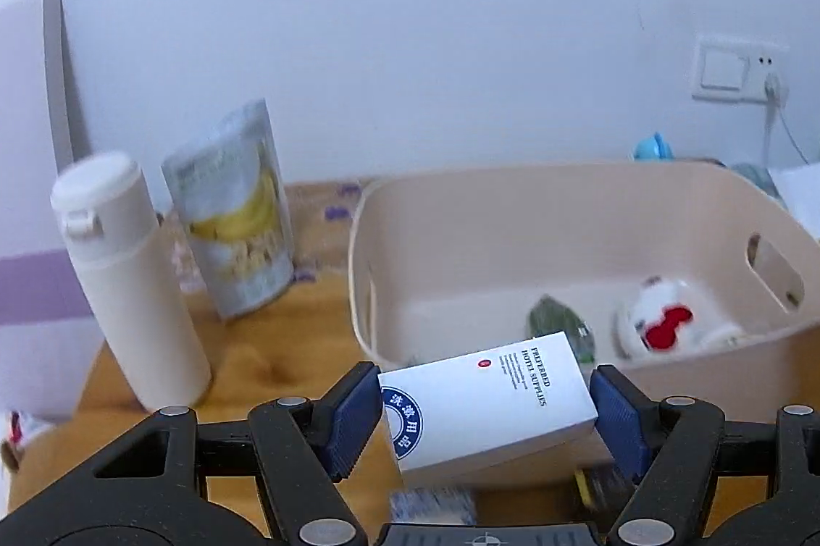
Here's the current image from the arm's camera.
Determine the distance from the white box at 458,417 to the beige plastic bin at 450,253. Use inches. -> about 11 inches
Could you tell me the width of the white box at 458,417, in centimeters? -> about 3 centimeters
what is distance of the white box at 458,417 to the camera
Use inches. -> about 5 inches
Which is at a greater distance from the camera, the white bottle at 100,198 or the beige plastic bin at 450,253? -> the beige plastic bin
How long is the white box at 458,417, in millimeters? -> about 55 millimeters
